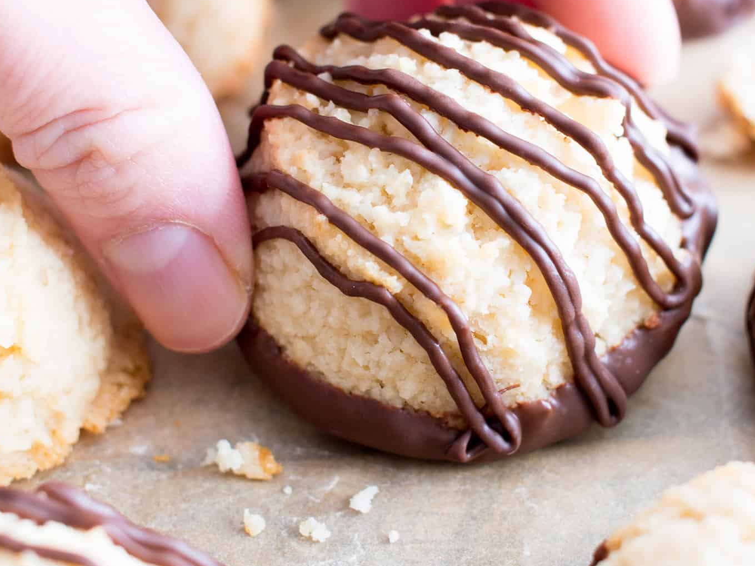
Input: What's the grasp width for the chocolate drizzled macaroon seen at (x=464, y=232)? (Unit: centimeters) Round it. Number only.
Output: 5
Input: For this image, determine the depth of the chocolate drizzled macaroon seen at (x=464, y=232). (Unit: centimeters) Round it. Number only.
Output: 19
